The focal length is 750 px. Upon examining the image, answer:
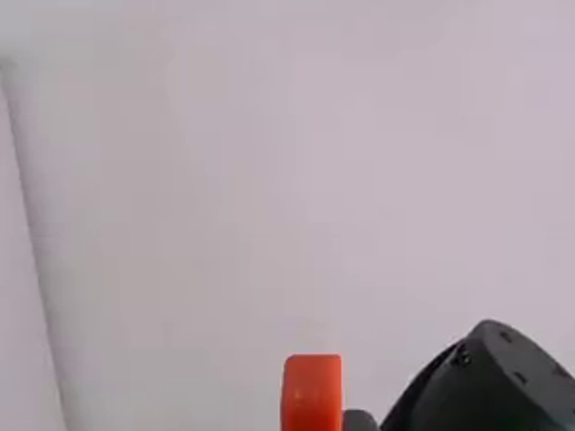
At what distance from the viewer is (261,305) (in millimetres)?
1006

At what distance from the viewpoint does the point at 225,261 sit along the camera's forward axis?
3.317ft

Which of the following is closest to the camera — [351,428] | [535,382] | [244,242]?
[351,428]

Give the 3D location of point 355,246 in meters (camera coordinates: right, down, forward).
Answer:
(0.090, 0.040, 0.983)

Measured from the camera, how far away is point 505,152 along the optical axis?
946mm

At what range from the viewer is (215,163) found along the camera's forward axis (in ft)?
3.298

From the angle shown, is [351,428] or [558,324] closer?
[351,428]

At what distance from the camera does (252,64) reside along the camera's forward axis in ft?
3.246

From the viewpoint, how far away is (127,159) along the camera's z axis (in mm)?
1023

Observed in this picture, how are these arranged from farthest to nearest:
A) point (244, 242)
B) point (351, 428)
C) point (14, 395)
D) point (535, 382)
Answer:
point (244, 242) > point (14, 395) > point (535, 382) > point (351, 428)

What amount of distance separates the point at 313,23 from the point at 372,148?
0.181 m

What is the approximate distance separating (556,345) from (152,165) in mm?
580

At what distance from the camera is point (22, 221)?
102.2cm

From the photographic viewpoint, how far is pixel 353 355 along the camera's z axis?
0.990 metres

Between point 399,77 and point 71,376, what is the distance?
601 mm

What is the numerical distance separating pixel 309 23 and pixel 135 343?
0.490 m

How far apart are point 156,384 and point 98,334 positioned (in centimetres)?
10.4

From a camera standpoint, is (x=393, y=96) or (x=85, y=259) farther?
(x=85, y=259)

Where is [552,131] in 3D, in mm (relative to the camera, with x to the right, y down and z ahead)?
(339, -108, 935)

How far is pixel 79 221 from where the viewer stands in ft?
3.406

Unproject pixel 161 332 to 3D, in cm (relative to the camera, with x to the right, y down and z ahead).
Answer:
(-16.8, 15.7, 102.9)

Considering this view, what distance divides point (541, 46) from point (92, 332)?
0.706m

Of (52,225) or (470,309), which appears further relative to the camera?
(52,225)
